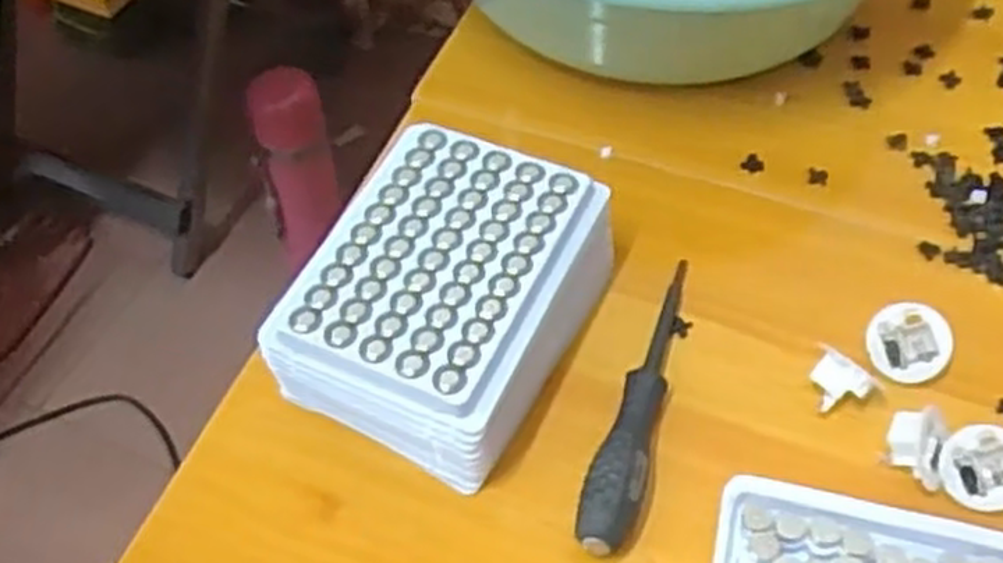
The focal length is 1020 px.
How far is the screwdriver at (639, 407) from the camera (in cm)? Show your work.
Edge pixels: (678, 261), (600, 557)
Real span parallel to the image plane ≈ 12.5 cm
Span in pixels = √((678 - 600)² + (557 - 261)²) = 306 px
Distance from the camera = focal length × real span / span in pixels = 1020 × 12.5 / 306 = 41.7 cm
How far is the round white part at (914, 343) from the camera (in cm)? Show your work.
Edge pixels: (864, 342), (954, 342)
Real span parallel to the image plane ≈ 3.8 cm
Span in pixels = 954 - 864 = 90 px
Distance from the camera = focal length × real span / span in pixels = 1020 × 3.8 / 90 = 43.1 cm
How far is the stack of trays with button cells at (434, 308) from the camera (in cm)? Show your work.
Edge pixels: (538, 157), (362, 434)
Real span parallel to the image plane ≈ 13.7 cm
Span in pixels = √((538 - 362)² + (434 - 157)²) = 328 px
Distance from the camera = focal length × real span / span in pixels = 1020 × 13.7 / 328 = 42.6 cm
